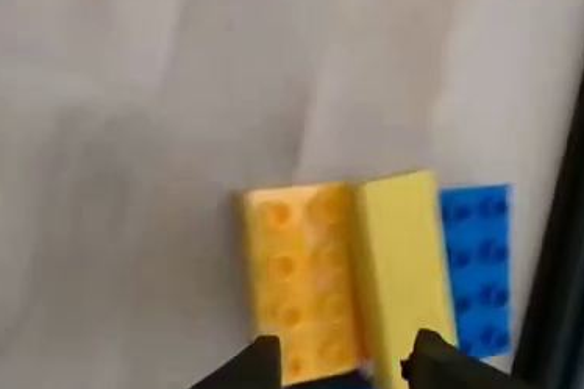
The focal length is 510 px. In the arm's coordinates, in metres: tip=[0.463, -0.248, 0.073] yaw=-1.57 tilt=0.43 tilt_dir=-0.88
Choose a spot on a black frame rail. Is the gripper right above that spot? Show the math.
Black frame rail: pixel (575, 216)
Spot straight below the gripper: (274, 311)
Gap right in the image: about 0.125 m
Gap up in the image: about 0.030 m
Image right, in the arm's axes = (cos(yaw), sin(yaw)) = (cos(-1.57), sin(-1.57)) = (0.001, -1.000)
Image up, in the arm's axes = (-sin(yaw), cos(yaw)) = (1.000, 0.001)
Move = gap right * image right + gap up * image up = 0.125 * (0.001, -1.000) + 0.030 * (1.000, 0.001) = (0.030, -0.125) m
New position = tip + move = (0.463, -0.248) + (0.030, -0.125) = (0.493, -0.373) m
Length of the move = sqrt(0.030^2 + (-0.125)^2) = 0.129 m
Lined up (within 0.02 m)? 0.129 >= 0.02, so no
